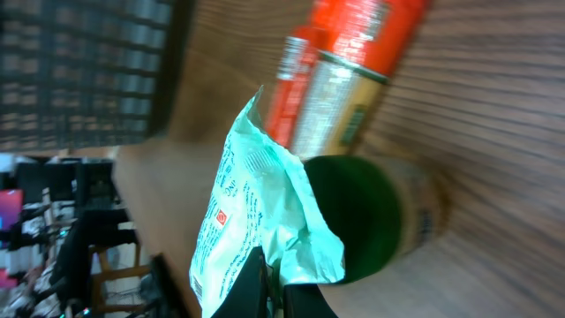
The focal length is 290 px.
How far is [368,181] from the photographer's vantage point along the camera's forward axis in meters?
0.135

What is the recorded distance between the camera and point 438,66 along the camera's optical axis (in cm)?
18.6

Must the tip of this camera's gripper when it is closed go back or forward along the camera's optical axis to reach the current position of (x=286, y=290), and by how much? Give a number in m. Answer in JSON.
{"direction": "back", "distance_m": 0.027}

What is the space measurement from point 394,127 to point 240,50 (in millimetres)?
226

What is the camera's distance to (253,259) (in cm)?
8.2

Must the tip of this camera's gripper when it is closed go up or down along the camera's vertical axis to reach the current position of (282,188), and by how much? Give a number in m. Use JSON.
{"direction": "up", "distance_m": 0.024}

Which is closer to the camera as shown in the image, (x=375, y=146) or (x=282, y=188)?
(x=282, y=188)

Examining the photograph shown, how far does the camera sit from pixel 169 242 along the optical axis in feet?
1.665

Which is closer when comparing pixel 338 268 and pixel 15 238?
pixel 338 268

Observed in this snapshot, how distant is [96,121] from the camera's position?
42.7cm

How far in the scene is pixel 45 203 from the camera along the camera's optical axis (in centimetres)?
237.6

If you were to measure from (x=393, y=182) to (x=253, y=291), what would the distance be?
0.333 ft

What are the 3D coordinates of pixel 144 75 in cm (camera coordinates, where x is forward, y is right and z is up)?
(43.8, -20.9, 12.6)

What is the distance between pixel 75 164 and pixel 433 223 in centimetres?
442.4

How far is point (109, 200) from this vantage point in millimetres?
3628

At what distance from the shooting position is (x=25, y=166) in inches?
134.48

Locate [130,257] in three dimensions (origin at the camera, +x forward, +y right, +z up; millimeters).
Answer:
(2301, -1211, -812)

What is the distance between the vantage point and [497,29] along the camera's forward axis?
0.163 meters

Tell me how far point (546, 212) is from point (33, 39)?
1.620ft

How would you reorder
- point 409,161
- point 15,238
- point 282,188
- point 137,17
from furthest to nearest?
point 15,238, point 137,17, point 409,161, point 282,188

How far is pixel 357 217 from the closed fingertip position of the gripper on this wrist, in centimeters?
5.1

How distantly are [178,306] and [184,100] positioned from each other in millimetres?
331

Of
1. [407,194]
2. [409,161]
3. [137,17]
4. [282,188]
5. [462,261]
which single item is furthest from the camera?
[137,17]

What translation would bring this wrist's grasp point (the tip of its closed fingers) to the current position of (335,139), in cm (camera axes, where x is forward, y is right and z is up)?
(11.9, 4.1, 4.8)

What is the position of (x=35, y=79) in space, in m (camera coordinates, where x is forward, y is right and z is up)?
(0.352, -0.303, 0.097)

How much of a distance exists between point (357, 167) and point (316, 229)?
0.064m

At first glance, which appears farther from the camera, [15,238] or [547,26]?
[15,238]
